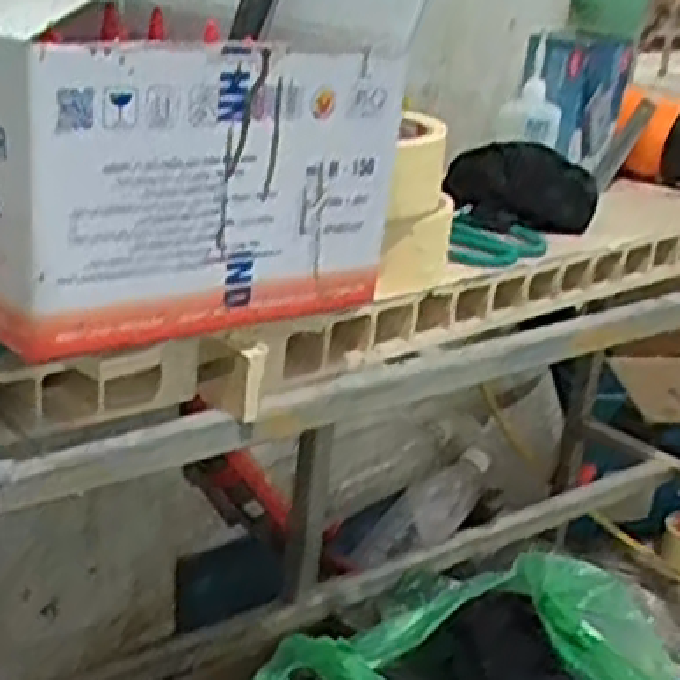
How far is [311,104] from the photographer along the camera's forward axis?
0.572 metres

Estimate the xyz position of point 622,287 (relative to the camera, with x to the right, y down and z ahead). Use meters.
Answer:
(0.220, -0.040, 0.906)

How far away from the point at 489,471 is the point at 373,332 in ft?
2.149

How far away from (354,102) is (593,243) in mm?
364

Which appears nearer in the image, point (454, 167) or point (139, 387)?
point (139, 387)

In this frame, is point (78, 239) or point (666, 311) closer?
point (78, 239)

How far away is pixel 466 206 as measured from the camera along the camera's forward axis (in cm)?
86.6

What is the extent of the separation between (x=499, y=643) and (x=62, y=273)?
530 millimetres

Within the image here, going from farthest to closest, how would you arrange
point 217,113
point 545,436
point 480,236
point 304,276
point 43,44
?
point 545,436 → point 480,236 → point 304,276 → point 217,113 → point 43,44

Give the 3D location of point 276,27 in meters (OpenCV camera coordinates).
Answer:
(-0.038, -0.182, 0.665)

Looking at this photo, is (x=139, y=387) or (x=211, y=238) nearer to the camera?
(x=211, y=238)

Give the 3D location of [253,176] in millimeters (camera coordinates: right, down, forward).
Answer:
(-43, -81, 563)

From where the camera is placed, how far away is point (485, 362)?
2.446 feet

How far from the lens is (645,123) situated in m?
1.006

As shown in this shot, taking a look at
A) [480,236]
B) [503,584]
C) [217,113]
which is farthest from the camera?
[503,584]

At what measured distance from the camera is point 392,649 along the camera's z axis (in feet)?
3.062

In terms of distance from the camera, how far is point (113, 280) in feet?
1.728

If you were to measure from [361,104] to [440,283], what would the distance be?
0.188 m

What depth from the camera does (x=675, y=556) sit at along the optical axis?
139.9cm

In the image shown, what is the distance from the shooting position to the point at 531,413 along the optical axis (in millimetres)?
1276

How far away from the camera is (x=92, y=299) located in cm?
52.1

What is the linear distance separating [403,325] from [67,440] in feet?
0.777
